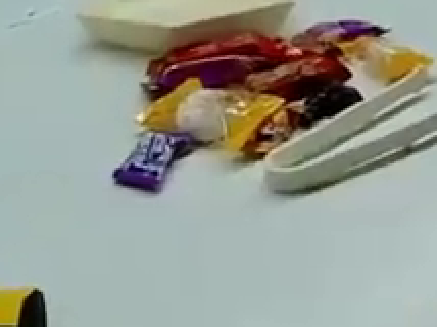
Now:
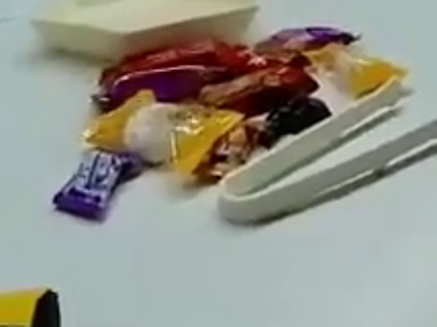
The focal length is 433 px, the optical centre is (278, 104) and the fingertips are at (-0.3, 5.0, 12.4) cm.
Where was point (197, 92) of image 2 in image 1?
[242, 79]
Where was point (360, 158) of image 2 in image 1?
[391, 136]
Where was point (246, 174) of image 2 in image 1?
[288, 151]
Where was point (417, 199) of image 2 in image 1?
out of view
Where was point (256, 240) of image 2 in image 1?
[298, 208]
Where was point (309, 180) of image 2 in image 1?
[346, 155]
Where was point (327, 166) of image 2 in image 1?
[361, 143]
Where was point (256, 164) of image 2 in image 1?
[297, 142]
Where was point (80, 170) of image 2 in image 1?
[138, 148]
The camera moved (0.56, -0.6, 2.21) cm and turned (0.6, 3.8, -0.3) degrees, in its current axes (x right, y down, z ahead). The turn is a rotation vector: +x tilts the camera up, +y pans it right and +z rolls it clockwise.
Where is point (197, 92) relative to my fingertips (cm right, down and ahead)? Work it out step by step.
Same point in image 1: (242, 79)
Lens distortion: too large to triangulate
Depth by eye ≈ 25.2 cm
Right of the camera = (x − centre x) × depth / focal length = (197 − 278) × 25.2 / 433 = -4.7 cm
Down from the camera = (y − centre y) × depth / focal length = (92 − 104) × 25.2 / 433 = -0.7 cm
Offset = (right, down, depth) − fingertips = (-4.7, -0.7, 25.2) − (-0.3, 5.0, 12.4) = (-4.4, -5.7, 12.8) cm
If I closed now, would that point be between the fingertips? no
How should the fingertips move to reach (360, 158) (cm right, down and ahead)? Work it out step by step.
Same point in image 1: (391, 136)
Lens distortion: small
With the camera's turn undone = (391, 136) rotated by (-0.6, -3.8, 0.3) degrees = (361, 141)
Disparity in y = 141 − 158 = -17 px
Pixels from centre = 141 − 104 = 37 px
Depth = (focal length × move down − pixels from centre × move ahead) / disparity = (433 × (-0.6) − 37 × 2.21) / (-17) = (-259.8 − 81.77) / (-17) = -341.57 / (-17) = 20.1 cm
Right of the camera = (x − centre x) × depth / focal length = (360 − 278) × 20.1 / 433 = 3.8 cm
Down from the camera = (y − centre y) × depth / focal length = (158 − 104) × 20.1 / 433 = 2.5 cm
Offset = (right, down, depth) − fingertips = (3.8, 2.5, 20.1) − (-0.3, 5.0, 12.4) = (4.1, -2.5, 7.7) cm
If I closed now, would that point be between the fingertips? no
